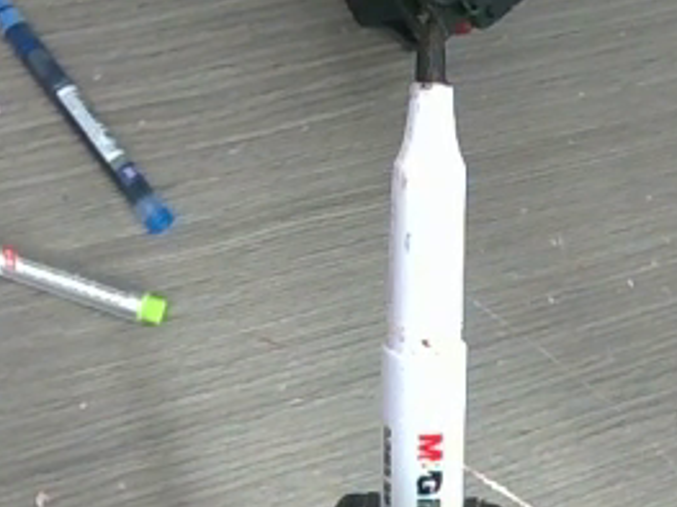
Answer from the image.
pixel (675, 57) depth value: 41.9 centimetres
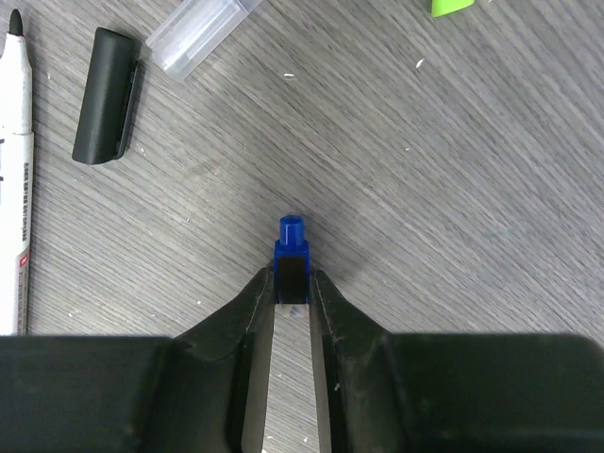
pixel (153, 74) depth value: 11.8 centimetres
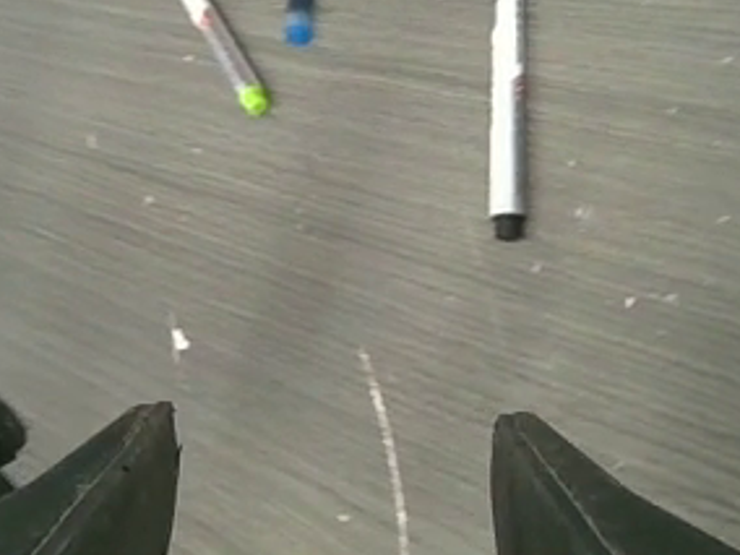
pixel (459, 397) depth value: 34.4 centimetres
